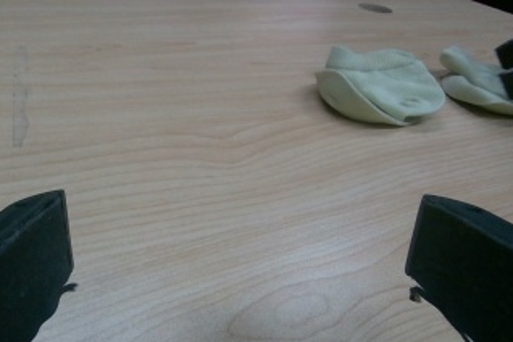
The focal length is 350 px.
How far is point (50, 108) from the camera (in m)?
0.235
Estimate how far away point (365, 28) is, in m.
0.441
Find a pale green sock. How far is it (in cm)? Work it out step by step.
Pixel: (378, 84)
Edges: (318, 83), (440, 90)
Apparent size = √((440 - 318)² + (90 - 83)²) = 122 px
Physical size ≈ 9.5 cm
Distance = focal length × physical size / apparent size = 350 × 9.5 / 122 = 27.3 cm
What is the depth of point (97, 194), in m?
0.179
